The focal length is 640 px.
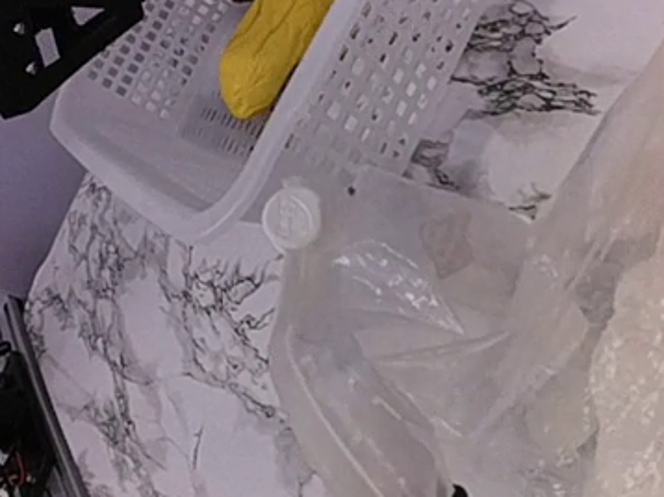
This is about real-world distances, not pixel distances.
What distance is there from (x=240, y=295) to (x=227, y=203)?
6.51 inches

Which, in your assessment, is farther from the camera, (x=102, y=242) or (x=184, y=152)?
(x=102, y=242)

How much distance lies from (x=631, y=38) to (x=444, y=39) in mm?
91

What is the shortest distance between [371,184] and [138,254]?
0.29 m

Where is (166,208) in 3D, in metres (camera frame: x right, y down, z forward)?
(-0.071, -0.016, 0.268)

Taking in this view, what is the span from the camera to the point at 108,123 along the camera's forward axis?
1.618ft

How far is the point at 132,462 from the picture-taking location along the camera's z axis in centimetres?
42.3

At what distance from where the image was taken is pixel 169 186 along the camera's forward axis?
30.0 cm

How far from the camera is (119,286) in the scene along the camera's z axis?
521mm

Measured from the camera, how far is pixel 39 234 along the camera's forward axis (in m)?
0.74

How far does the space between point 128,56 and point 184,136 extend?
8.3 centimetres

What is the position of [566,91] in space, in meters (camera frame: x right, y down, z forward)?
(0.106, -0.071, 0.270)

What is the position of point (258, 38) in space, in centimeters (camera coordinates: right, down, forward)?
(-4.9, -13.3, 39.2)

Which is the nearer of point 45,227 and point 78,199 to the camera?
point 78,199

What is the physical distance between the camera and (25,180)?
2.337ft

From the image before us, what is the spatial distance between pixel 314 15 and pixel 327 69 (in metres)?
0.19

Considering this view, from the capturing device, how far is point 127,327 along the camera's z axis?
0.49 meters

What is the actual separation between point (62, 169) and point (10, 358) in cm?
23.5

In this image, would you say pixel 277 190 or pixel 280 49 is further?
pixel 280 49

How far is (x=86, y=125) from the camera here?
46.6 centimetres

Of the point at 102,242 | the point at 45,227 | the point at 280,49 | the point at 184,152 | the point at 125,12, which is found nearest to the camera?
the point at 125,12

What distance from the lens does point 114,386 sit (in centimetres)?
47.5

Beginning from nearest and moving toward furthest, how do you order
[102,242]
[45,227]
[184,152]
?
[184,152] < [102,242] < [45,227]
